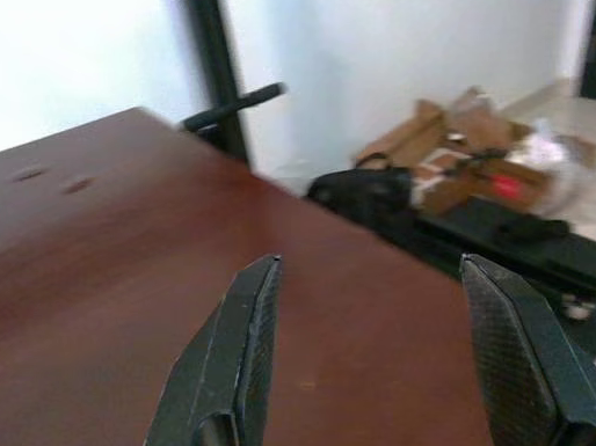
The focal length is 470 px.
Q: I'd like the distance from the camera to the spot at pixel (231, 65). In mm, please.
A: 855 millimetres
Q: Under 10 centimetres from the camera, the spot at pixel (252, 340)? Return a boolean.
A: true
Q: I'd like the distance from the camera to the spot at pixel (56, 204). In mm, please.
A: 463 millimetres
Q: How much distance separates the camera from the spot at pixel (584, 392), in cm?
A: 6.7 centimetres
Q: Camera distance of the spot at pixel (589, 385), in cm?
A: 6.8 centimetres
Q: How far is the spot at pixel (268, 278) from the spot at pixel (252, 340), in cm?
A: 1.6 centimetres
